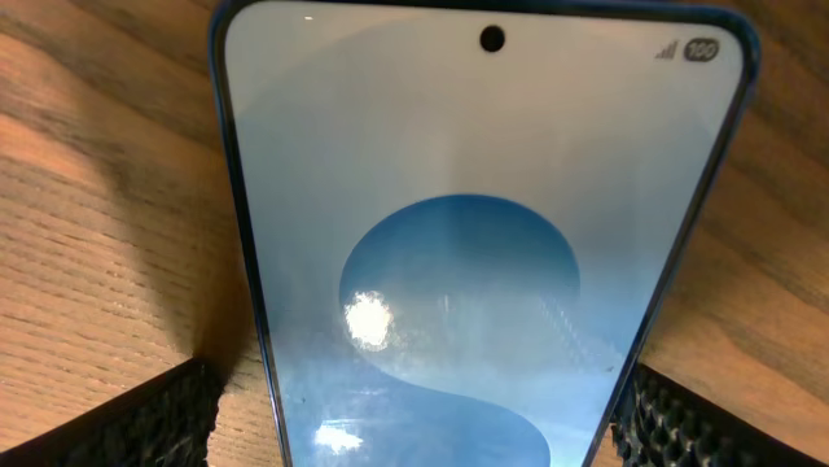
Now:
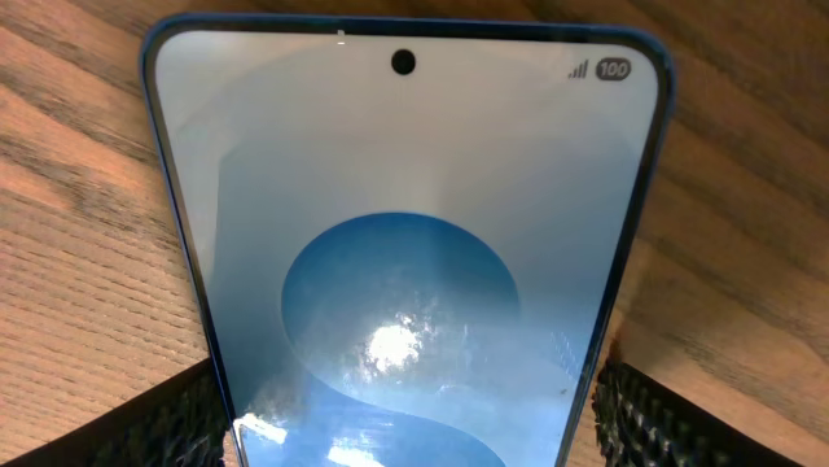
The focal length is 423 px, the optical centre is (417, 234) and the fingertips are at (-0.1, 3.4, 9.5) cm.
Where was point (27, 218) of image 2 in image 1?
[67, 199]
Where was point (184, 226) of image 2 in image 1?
[239, 209]
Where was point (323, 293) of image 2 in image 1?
[383, 276]
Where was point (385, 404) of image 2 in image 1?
[433, 385]
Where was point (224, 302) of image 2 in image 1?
[276, 287]
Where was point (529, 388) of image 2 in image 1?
[576, 367]
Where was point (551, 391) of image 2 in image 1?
[597, 368]
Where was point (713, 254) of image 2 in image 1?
[760, 237]
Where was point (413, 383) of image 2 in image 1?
[462, 364]
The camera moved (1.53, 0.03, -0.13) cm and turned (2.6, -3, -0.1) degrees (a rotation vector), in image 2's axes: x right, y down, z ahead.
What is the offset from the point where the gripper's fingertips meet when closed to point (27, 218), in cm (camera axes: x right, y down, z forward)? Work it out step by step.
Match in image 1: (67, 199)
Lens distortion: small
Corrected for the turn = (67, 199) rotated by (-2.6, 3, 0.1) degrees = (104, 219)
Parallax in x = 104 - 27 = 77 px
Pixels from centre = 104 - 417 = -313 px
Depth = (focal length × move right - pixels from centre × move ahead) / parallax = (423 × 1.53 - (-313) × (-0.13)) / 77 = (647.19 - 40.69) / 77 = 606.5 / 77 = 7.9 cm
Right of the camera = (x - centre x) × depth / focal length = (27 - 417) × 7.9 / 423 = -7.3 cm
Down from the camera = (y - centre y) × depth / focal length = (218 - 234) × 7.9 / 423 = -0.3 cm
From the fingertips = (right, down, depth) - fingertips = (-7.3, -0.3, 7.9) - (-0.1, 3.4, 9.5) = (-7.2, -3.7, -1.6) cm
Is that point where the fingertips would close? no
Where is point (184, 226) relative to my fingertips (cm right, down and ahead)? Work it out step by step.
Match in image 1: (239, 209)
Lens distortion: small
Corrected for the turn = (239, 209) rotated by (-2.6, 3, 0.1) degrees = (265, 228)
Parallax in x = 265 - 184 = 81 px
Pixels from centre = 265 - 417 = -152 px
Depth = (focal length × move right - pixels from centre × move ahead) / parallax = (423 × 1.53 - (-152) × (-0.13)) / 81 = (647.19 - 19.76) / 81 = 627.43 / 81 = 7.7 cm
Right of the camera = (x - centre x) × depth / focal length = (184 - 417) × 7.7 / 423 = -4.2 cm
Down from the camera = (y - centre y) × depth / focal length = (226 - 234) × 7.7 / 423 = -0.1 cm
From the fingertips = (right, down, depth) - fingertips = (-4.2, -0.1, 7.7) - (-0.1, 3.4, 9.5) = (-4.1, -3.5, -1.8) cm
Is that point where the fingertips would close? no
